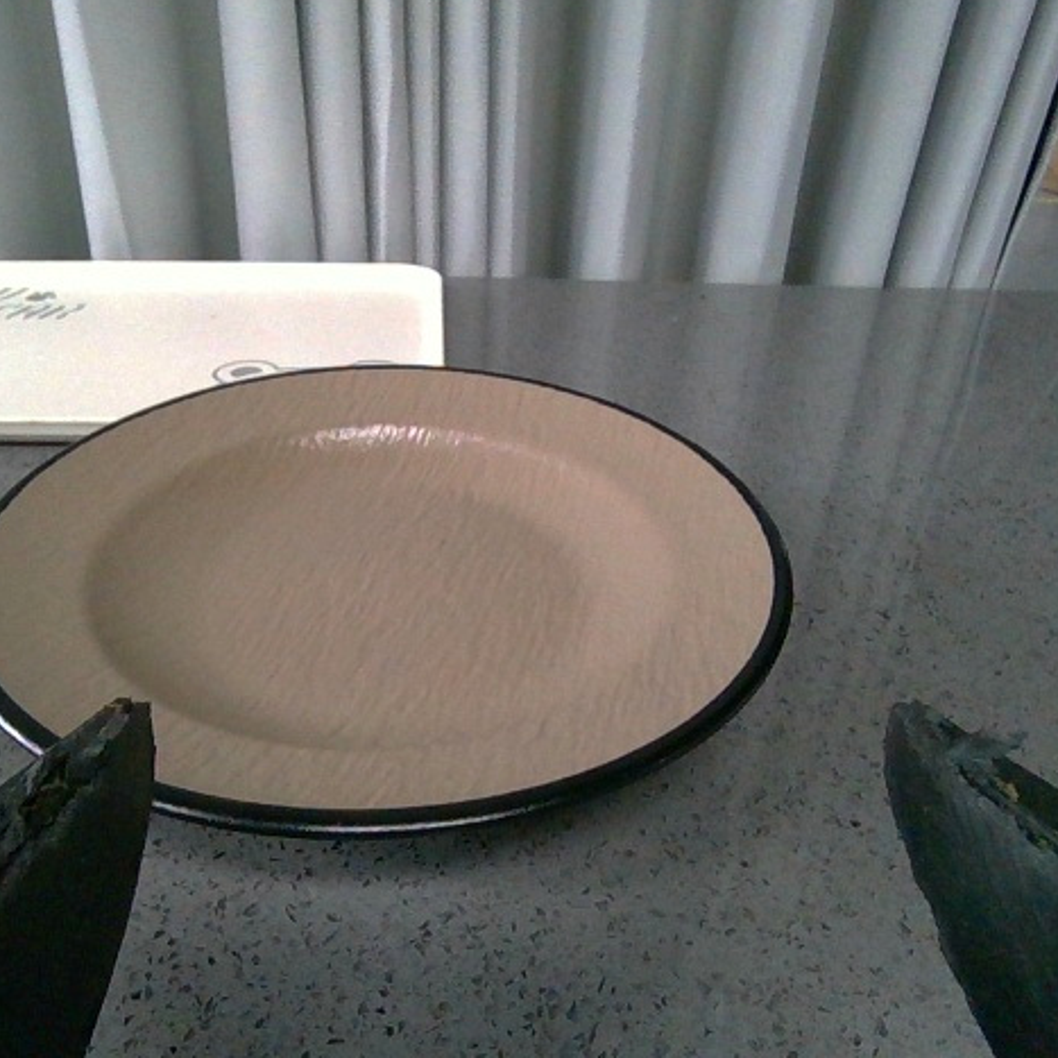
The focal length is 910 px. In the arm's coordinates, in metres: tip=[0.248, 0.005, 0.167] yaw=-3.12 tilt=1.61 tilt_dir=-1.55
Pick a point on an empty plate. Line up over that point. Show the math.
Empty plate: pixel (696, 696)
Spot straight below the gripper: below the image
Offset right in the image ≈ 0.049 m
Offset up in the image ≈ 0.077 m
Image right, in the arm's axes = (cos(yaw), sin(yaw)) = (cos(-3.12), sin(-3.12)) = (-1.000, -0.022)
Image up, in the arm's axes = (-sin(yaw), cos(yaw)) = (0.022, -1.000)
Move = offset right * image right + offset up * image up = 0.049 * (-1.000, -0.022) + 0.077 * (0.022, -1.000) = (-0.047, -0.078) m
New position = tip + move = (0.248, 0.005) + (-0.047, -0.078) = (0.201, -0.073) m
Distance to move = sqrt((-0.047)^2 + (-0.078)^2) = 0.091 m
Lined up before moving (within 0.02 m)? 0.091 >= 0.02, so no
